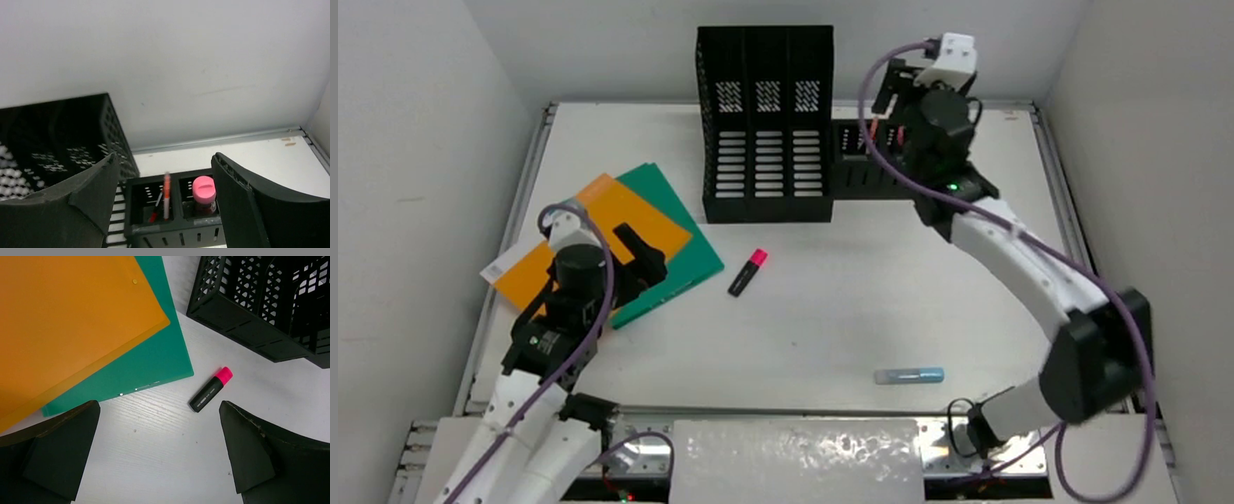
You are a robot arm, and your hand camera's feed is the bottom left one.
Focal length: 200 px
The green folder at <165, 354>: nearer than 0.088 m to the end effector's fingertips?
No
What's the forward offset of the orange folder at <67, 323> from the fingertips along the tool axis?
0.149 m
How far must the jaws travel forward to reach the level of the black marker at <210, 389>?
0.136 m
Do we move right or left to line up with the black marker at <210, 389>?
Right
